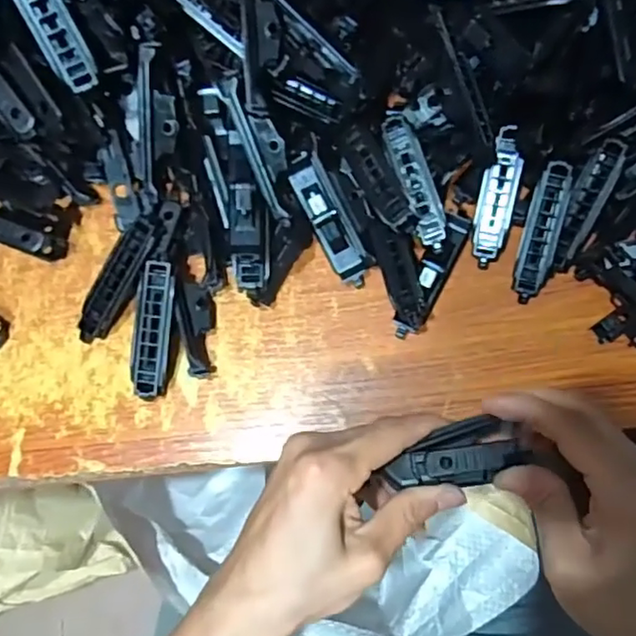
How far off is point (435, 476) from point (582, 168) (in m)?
0.20

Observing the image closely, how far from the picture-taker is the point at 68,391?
1.182 ft

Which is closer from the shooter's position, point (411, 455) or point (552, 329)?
point (411, 455)

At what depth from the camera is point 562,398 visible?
10.15 inches

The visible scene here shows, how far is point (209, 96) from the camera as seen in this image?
1.151 feet

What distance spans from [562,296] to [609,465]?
0.432 ft

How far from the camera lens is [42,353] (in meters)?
0.37

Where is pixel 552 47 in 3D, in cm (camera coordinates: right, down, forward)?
(12.3, -14.0, 31.1)

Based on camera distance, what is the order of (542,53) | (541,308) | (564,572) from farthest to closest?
(541,308), (542,53), (564,572)

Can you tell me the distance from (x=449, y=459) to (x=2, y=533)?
69.4 cm

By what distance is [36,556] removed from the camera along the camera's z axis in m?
0.77

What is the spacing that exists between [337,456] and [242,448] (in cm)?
11.4

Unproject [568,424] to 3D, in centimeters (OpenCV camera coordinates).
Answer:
(10.9, 4.7, 24.9)

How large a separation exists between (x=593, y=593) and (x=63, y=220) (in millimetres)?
349

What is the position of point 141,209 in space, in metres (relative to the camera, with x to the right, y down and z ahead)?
(-0.099, -0.061, 0.359)

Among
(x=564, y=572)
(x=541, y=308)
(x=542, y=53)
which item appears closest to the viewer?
(x=564, y=572)

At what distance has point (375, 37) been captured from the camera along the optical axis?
336mm

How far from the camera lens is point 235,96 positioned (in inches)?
12.64

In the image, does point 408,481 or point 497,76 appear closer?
point 408,481

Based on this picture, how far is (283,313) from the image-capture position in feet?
1.18

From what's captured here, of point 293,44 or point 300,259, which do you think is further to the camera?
point 300,259

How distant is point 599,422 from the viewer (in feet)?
0.81
